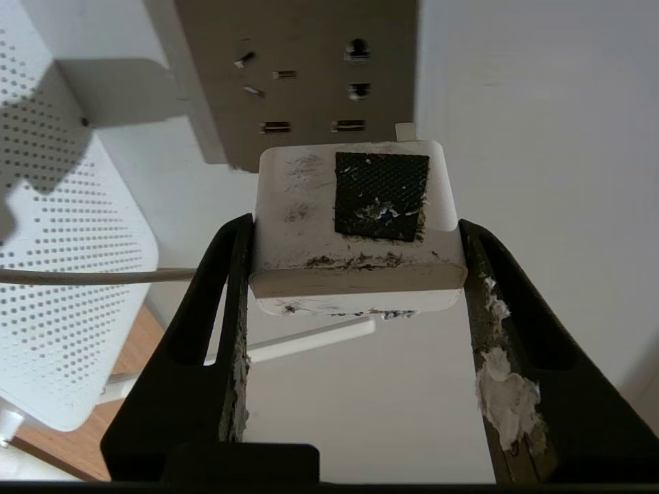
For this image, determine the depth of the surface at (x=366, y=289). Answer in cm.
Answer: 11.4 centimetres
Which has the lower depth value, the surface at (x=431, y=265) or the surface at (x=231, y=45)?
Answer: The surface at (x=431, y=265)
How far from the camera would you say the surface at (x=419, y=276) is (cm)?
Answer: 11.3 centimetres
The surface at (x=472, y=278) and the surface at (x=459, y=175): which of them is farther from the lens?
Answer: The surface at (x=459, y=175)
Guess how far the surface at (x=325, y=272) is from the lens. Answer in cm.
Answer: 11.2 centimetres
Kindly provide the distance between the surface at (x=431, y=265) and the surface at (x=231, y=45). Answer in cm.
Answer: 11.4 centimetres
